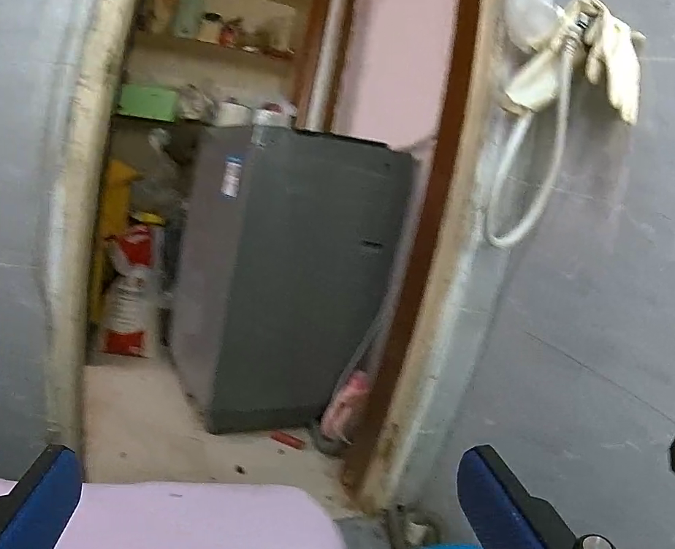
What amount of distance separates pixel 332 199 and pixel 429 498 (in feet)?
2.636

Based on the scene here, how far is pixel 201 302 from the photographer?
1243 millimetres

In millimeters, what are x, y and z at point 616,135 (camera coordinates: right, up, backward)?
(535, 270, -699)

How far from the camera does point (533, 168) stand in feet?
2.854

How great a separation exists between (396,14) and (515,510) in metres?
1.698

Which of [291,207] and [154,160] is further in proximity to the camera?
[154,160]

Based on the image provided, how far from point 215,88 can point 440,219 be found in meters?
1.344

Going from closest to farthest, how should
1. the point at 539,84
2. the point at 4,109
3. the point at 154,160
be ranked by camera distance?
the point at 4,109, the point at 539,84, the point at 154,160

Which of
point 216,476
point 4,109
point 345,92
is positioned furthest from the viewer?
point 345,92

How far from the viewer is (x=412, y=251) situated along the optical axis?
1002 millimetres

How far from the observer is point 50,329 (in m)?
0.576

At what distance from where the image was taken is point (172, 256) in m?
1.559

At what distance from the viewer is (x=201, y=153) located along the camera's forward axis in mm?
1357

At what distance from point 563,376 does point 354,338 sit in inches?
26.24

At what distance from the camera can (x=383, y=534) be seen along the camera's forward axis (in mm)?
955

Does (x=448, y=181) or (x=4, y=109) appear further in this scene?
(x=448, y=181)

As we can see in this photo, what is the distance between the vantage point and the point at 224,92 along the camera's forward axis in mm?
1829

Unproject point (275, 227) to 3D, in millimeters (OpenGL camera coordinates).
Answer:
(-150, 116, -1093)

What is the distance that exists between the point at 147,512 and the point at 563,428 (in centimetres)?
75.5

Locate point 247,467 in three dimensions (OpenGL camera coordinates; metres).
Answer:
(-0.228, -0.506, -1.084)

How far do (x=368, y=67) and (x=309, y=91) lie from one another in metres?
0.362

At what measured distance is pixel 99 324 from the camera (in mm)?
1443

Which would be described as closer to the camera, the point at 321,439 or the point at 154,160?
the point at 321,439
